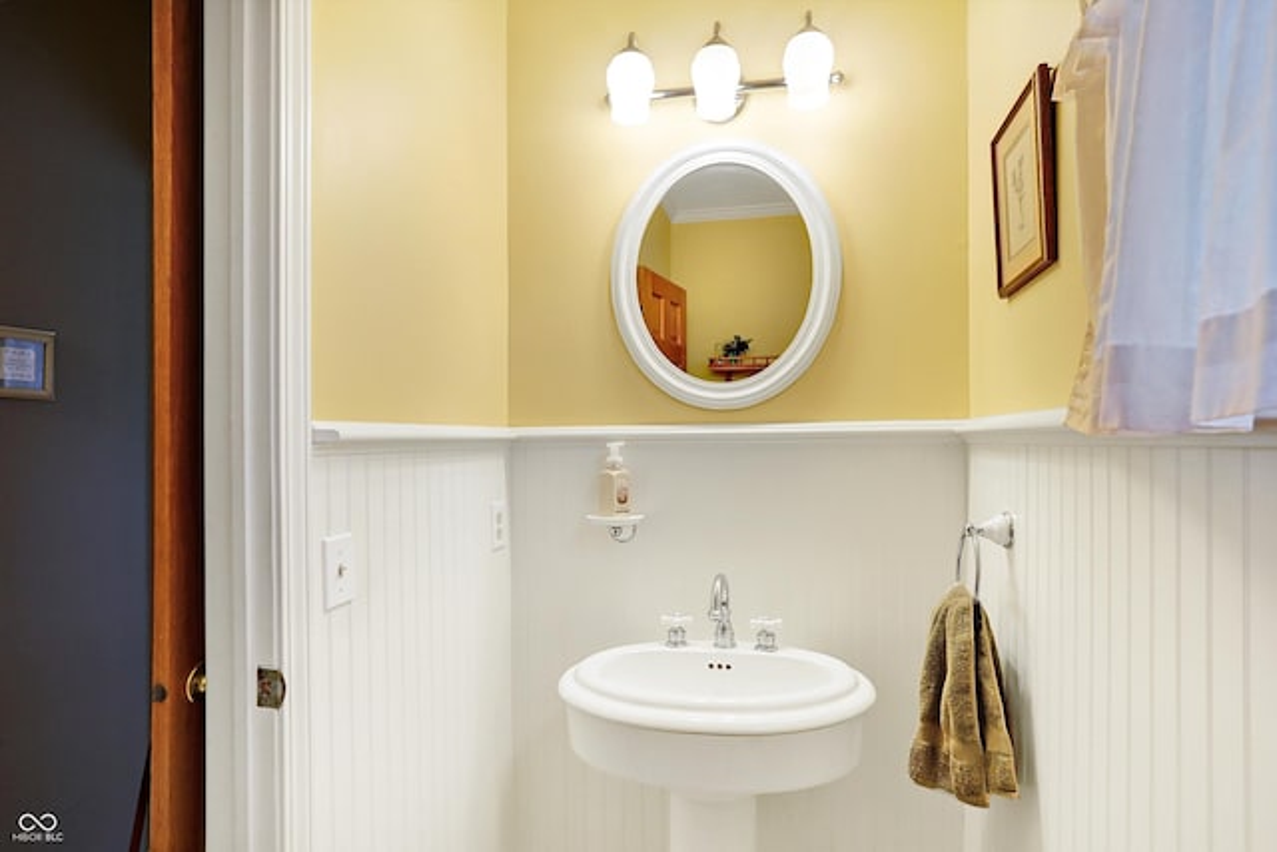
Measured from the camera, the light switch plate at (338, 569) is 1.50 metres away.
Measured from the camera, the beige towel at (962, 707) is 1.61 metres away.
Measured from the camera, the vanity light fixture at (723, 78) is 2.09 metres away.
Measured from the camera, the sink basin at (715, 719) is 1.70 metres away.
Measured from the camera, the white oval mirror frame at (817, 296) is 2.11 metres away.
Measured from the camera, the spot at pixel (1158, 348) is 0.85 metres away.
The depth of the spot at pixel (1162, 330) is 0.85 metres.
